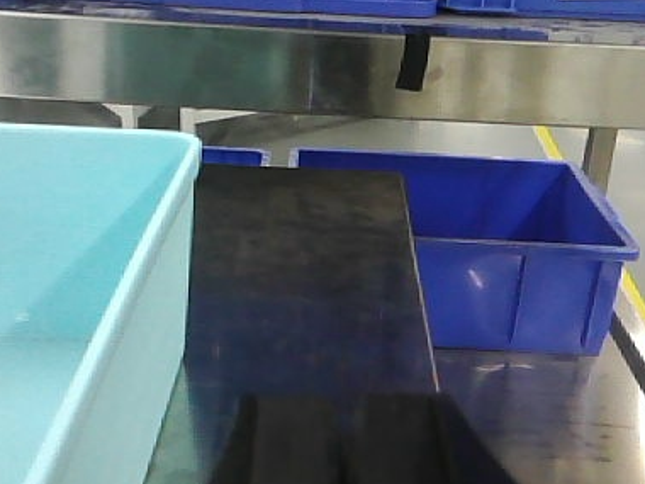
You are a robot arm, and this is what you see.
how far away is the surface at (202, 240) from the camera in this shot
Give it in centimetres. Somewhere near 49.9 cm.
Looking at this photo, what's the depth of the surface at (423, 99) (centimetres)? Estimated at 57.3 cm.
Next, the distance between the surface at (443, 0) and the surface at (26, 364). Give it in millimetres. 520 mm or so.
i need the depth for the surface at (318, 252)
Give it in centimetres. Its depth is about 49.1 cm.
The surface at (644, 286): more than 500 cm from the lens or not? no
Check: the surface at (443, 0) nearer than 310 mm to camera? no
